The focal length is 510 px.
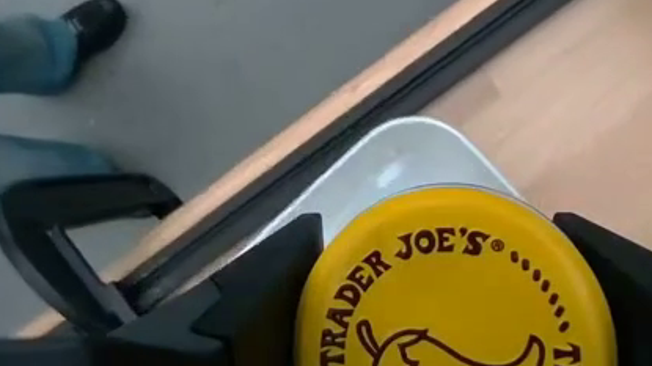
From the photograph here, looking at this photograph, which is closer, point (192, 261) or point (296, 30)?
point (192, 261)

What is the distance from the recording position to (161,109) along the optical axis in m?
1.173

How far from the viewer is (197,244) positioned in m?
0.279

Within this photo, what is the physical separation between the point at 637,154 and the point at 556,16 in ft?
0.265

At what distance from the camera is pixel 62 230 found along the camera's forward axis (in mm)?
284

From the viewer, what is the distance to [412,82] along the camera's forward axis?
0.802 ft

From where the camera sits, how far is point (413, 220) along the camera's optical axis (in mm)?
75

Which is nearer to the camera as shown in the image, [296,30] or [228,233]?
[228,233]

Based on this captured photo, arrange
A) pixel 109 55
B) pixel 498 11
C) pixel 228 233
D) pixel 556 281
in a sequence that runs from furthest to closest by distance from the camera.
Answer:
pixel 109 55 > pixel 228 233 > pixel 498 11 > pixel 556 281

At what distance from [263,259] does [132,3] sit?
1234 mm

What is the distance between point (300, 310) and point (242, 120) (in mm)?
1087

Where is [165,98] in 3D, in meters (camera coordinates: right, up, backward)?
(-0.351, 0.190, -1.169)

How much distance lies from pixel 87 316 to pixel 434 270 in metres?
0.235

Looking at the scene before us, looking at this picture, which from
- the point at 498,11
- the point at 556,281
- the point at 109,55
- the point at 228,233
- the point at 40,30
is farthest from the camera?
the point at 109,55

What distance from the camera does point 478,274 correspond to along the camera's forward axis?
7.3cm

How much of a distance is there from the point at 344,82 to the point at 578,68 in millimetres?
871

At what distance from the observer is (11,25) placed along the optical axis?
38.05 inches

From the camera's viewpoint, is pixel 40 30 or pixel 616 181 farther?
pixel 40 30

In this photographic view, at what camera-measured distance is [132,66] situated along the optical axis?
3.867ft

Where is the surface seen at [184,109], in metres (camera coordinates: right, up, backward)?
(-0.308, 0.165, -1.163)

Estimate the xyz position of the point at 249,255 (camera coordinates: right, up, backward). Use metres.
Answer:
(-0.012, -0.012, -0.088)

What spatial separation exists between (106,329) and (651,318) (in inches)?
10.16

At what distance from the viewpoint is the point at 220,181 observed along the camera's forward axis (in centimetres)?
27.7
